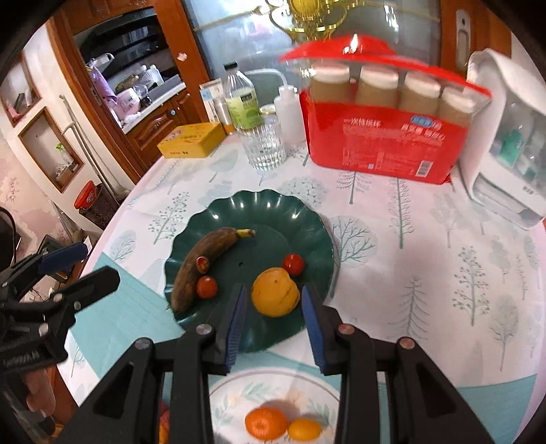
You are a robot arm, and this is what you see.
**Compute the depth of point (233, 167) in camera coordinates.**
0.427 m

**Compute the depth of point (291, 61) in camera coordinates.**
0.217 m

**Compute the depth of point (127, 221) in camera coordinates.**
0.412 m

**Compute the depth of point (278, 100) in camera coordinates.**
0.368 m

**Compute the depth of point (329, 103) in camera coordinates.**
0.240 m

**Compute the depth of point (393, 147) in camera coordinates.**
0.270 m

